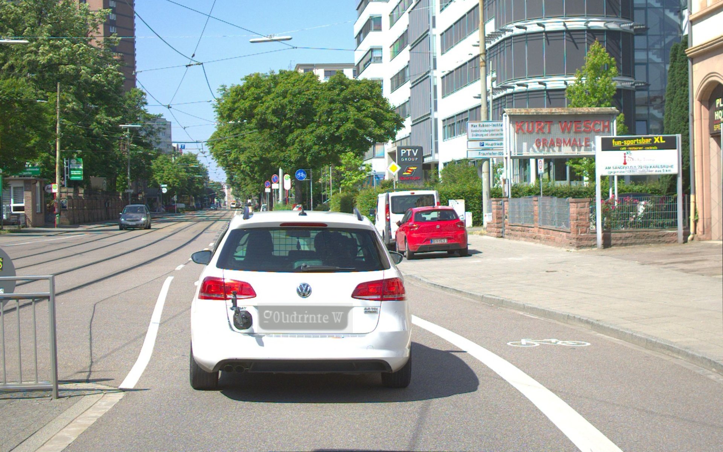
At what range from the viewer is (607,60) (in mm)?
65647

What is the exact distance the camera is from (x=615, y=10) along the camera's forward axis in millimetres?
69122

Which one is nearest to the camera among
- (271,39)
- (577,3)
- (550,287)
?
(550,287)

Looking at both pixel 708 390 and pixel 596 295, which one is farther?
pixel 596 295

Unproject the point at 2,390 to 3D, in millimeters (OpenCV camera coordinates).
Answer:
(-2716, 1275, 9835)

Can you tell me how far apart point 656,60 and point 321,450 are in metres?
68.1

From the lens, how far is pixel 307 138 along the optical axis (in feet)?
231

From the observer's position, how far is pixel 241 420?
29.3 ft

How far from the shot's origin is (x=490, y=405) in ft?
31.7

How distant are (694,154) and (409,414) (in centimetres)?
2654

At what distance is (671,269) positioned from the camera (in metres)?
24.2

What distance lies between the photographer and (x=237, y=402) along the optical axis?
9.66 meters

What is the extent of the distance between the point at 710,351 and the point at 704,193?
867 inches

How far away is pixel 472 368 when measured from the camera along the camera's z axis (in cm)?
1191

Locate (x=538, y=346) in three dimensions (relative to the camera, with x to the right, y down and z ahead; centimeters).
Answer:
(192, 133, 1380)

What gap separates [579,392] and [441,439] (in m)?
2.40

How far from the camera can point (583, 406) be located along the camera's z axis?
963cm

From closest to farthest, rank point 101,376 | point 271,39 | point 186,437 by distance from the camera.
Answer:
1. point 186,437
2. point 101,376
3. point 271,39

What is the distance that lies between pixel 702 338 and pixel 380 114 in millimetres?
61223

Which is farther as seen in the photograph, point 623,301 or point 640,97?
point 640,97

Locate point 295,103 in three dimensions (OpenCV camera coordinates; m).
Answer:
(-3.63, -6.63, 73.30)

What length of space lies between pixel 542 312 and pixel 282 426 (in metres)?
9.98

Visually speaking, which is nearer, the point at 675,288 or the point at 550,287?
the point at 675,288
